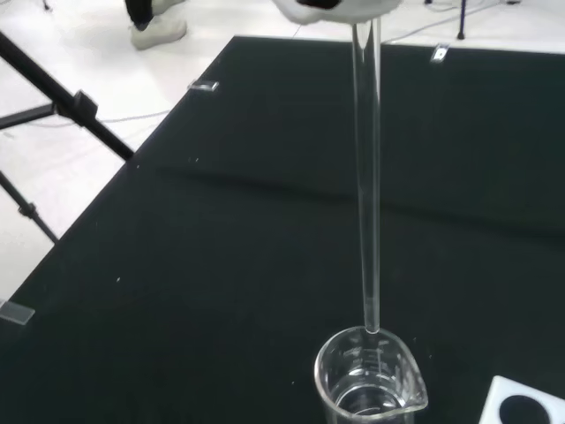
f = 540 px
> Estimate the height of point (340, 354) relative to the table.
About 7.3 centimetres
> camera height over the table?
About 43.8 centimetres
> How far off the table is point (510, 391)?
About 8.8 centimetres
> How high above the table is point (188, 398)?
About 0.0 centimetres
